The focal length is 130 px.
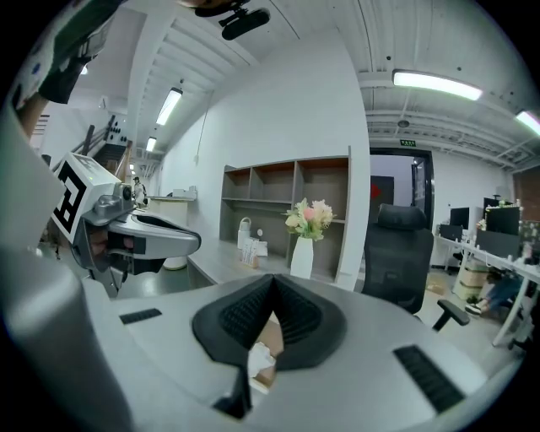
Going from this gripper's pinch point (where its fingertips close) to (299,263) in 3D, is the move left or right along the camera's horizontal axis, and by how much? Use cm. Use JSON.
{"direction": "right", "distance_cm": 9.8}

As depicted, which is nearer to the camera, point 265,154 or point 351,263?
point 351,263

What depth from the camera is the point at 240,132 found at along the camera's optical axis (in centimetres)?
103.3

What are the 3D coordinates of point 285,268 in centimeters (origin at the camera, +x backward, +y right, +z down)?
(-61.2, 6.5, 28.0)

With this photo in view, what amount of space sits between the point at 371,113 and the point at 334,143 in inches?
78.28

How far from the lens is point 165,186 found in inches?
116.18

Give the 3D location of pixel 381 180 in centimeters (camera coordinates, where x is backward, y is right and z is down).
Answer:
(-302.1, 322.2, -99.1)

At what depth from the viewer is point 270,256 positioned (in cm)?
76.7

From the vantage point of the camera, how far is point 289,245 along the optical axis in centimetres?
62.2

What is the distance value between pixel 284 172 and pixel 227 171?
0.457 m

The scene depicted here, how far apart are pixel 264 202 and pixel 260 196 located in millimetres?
59

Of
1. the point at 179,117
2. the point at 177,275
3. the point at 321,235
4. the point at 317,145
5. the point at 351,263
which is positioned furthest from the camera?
the point at 179,117

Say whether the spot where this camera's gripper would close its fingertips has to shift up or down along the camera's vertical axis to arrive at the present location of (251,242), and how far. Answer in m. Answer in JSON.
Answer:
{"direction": "down", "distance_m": 0.095}

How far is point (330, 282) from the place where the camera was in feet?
1.605

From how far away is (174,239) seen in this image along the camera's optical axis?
11.3 cm

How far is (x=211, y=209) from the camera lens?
1.281 meters

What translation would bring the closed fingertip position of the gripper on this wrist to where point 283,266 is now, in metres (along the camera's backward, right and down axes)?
(-0.536, 0.061, 0.226)

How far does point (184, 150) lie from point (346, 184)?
2.762 metres

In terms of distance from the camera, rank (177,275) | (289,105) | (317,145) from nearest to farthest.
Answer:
(317,145), (289,105), (177,275)

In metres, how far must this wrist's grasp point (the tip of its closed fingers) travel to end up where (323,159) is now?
0.567

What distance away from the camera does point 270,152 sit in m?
0.836

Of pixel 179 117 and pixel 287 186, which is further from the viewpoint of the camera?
pixel 179 117

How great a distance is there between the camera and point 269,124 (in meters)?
0.843

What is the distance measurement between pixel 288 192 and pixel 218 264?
1.820 feet

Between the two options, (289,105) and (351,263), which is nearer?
(351,263)

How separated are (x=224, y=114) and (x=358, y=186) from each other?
1595 mm

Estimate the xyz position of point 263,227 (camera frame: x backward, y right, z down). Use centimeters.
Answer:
(-87.3, -6.3, 9.6)
